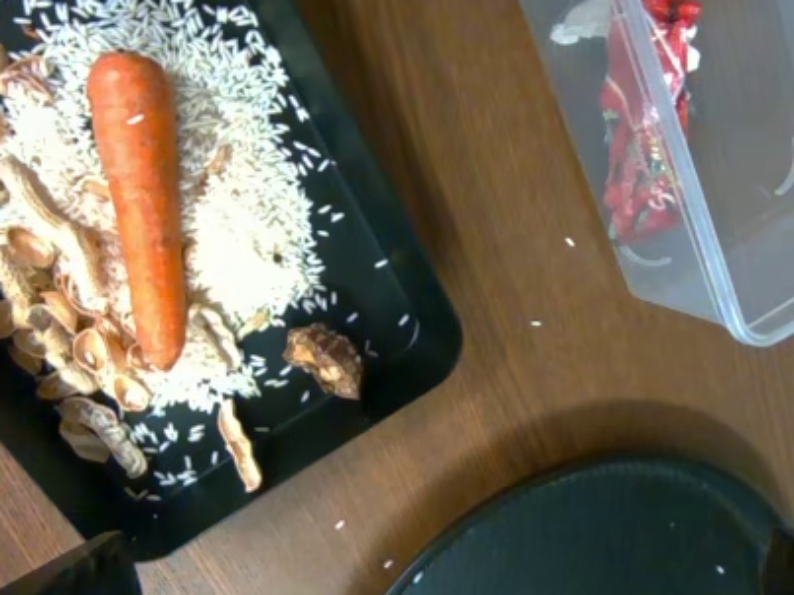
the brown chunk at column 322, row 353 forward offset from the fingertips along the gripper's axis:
0.201 meters
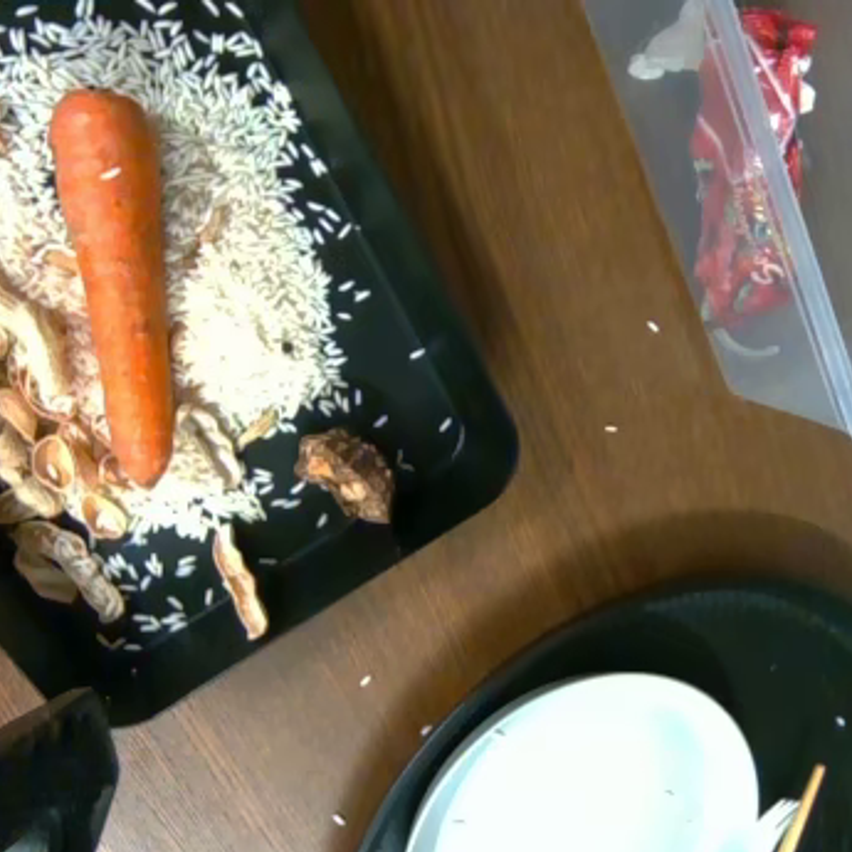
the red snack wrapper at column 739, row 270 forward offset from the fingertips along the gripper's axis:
0.243 meters
